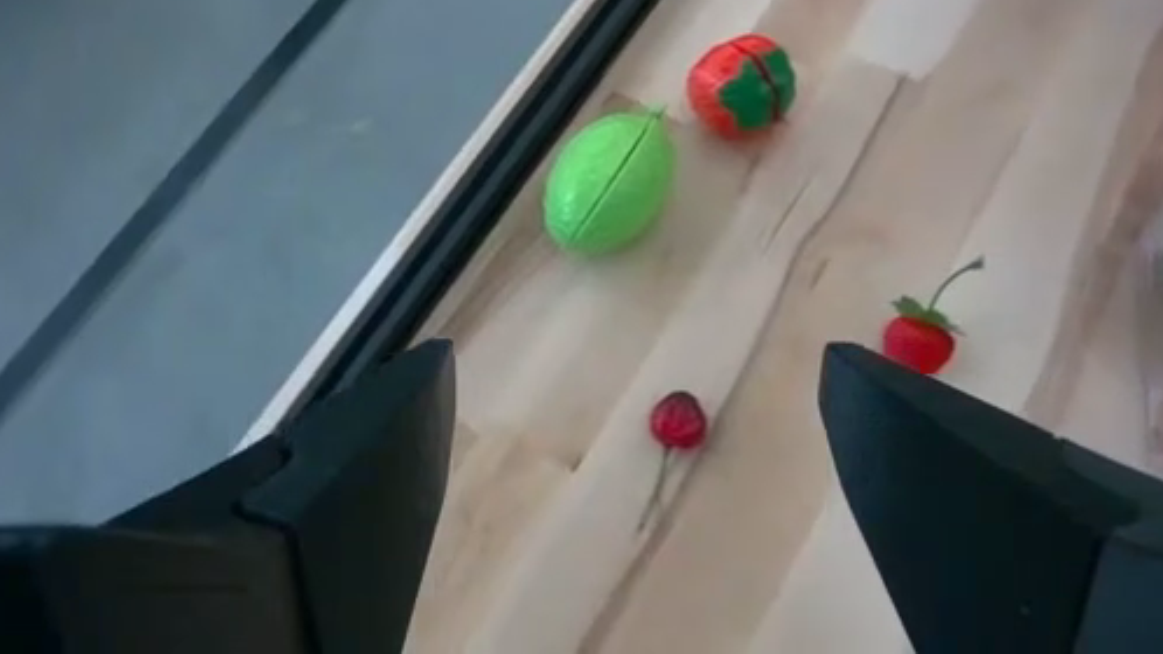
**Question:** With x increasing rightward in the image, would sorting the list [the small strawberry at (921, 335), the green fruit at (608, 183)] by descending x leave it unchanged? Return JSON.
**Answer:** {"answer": "yes"}

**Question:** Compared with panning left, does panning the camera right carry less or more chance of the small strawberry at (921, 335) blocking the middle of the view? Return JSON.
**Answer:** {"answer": "more"}

